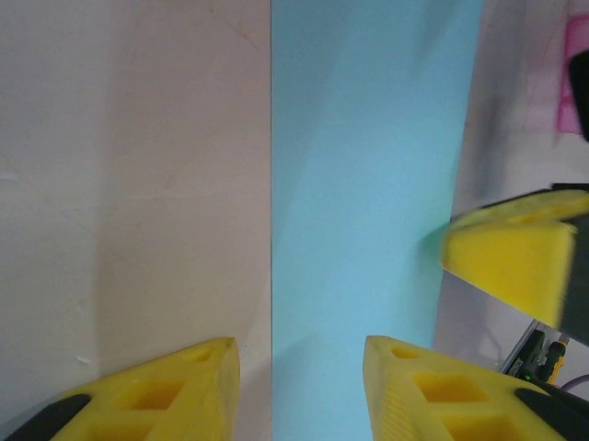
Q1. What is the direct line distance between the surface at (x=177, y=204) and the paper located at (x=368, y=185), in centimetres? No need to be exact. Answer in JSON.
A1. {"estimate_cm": 7}

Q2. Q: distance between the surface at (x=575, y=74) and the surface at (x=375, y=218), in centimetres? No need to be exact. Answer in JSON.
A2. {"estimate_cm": 11}

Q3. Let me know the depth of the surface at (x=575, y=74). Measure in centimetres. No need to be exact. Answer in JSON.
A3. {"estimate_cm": 15}

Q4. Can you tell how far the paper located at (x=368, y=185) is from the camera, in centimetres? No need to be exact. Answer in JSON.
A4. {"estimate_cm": 12}

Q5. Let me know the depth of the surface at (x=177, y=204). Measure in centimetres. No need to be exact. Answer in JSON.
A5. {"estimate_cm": 8}

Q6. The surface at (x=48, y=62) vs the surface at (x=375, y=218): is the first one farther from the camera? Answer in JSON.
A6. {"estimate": false}

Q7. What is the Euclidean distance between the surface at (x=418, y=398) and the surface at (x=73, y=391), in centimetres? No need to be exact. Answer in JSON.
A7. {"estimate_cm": 6}

